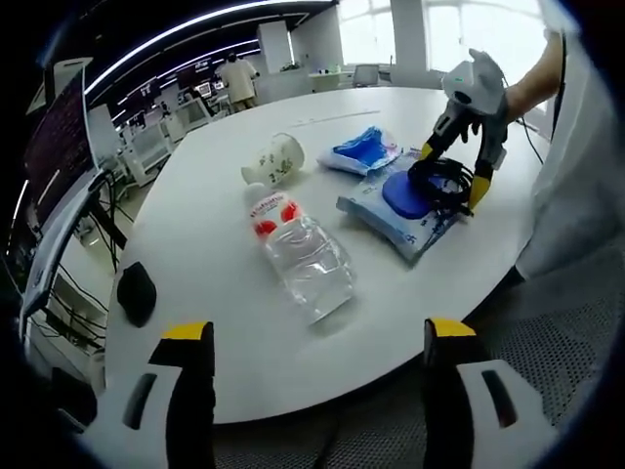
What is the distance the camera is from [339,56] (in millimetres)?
3373

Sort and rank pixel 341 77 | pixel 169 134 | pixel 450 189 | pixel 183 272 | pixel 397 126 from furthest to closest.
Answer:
pixel 341 77 → pixel 169 134 → pixel 397 126 → pixel 450 189 → pixel 183 272

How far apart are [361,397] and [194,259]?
0.783ft

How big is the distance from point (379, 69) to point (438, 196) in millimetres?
3192

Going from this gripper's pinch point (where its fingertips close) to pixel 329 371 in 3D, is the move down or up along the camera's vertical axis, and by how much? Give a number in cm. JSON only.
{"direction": "down", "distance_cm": 5.7}

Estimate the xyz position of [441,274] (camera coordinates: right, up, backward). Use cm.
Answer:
(12.1, -4.1, -17.5)

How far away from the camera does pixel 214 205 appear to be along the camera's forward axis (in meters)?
0.303

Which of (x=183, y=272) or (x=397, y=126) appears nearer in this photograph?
(x=183, y=272)

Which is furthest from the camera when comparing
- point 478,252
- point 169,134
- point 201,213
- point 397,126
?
point 169,134

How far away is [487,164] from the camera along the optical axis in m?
0.182

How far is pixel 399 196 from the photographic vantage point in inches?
9.52

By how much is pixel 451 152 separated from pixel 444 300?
1.111 ft

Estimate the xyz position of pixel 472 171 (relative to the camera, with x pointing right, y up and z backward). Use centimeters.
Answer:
(28.3, 11.3, -29.4)

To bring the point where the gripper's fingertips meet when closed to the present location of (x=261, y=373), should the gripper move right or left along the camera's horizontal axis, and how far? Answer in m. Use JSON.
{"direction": "left", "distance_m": 0.045}

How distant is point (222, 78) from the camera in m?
1.909

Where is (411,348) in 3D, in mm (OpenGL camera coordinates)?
(74, -93, -135)

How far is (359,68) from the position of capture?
2.404 m

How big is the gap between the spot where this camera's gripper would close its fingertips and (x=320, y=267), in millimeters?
42

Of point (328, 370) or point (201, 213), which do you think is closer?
point (328, 370)

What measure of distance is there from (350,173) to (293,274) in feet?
0.684

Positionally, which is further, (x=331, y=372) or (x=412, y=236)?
(x=412, y=236)

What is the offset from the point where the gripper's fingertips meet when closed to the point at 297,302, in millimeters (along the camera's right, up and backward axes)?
(-17, -13, -54)

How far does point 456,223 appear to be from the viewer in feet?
0.711

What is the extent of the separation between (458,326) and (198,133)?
3.450ft

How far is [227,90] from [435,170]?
2.880m

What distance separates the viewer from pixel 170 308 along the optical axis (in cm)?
17.9

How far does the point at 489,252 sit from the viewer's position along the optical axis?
17.9 cm
